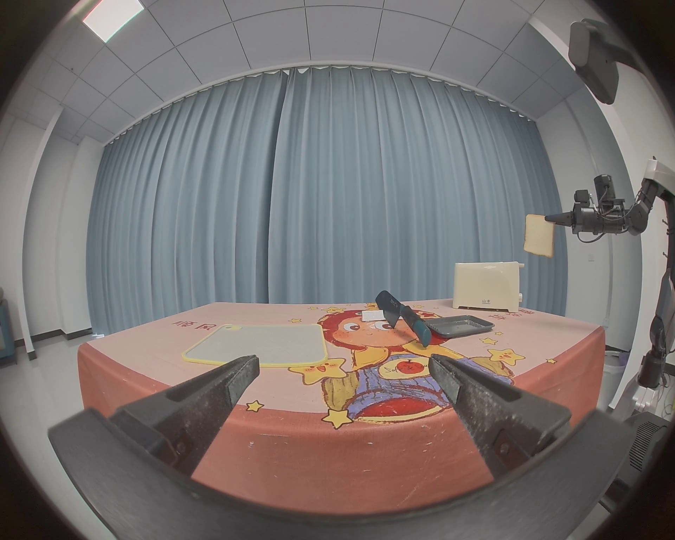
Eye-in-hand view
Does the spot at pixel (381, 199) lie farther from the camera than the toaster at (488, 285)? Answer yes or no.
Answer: yes
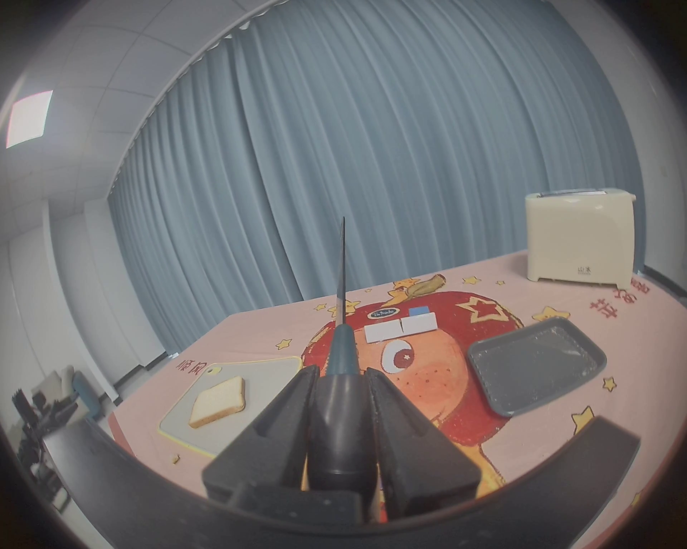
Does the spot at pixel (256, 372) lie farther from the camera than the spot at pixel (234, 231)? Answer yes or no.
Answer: no
